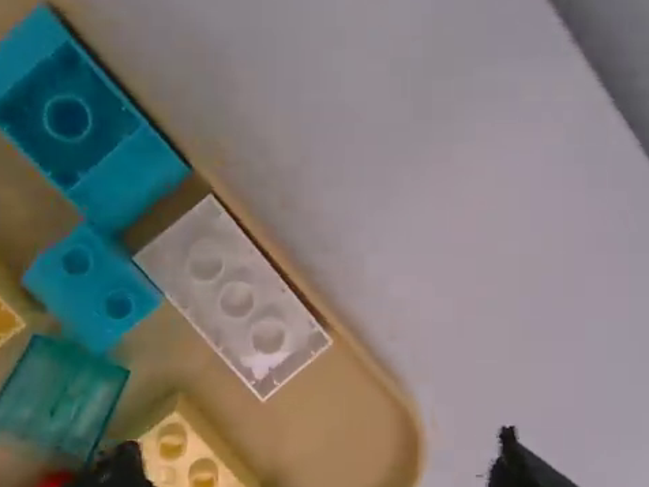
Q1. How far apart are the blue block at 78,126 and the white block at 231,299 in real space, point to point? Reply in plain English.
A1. I get 6.9 centimeters.

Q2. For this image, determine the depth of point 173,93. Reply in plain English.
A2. Somewhere near 17.8 centimeters.

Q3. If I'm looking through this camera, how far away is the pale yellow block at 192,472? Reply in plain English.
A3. Looks like 17.0 centimeters.

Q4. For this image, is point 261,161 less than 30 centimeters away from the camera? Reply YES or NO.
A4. YES.

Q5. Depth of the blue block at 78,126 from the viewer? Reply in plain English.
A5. Roughly 15.4 centimeters.

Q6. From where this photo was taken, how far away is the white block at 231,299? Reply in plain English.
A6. Approximately 17.4 centimeters.

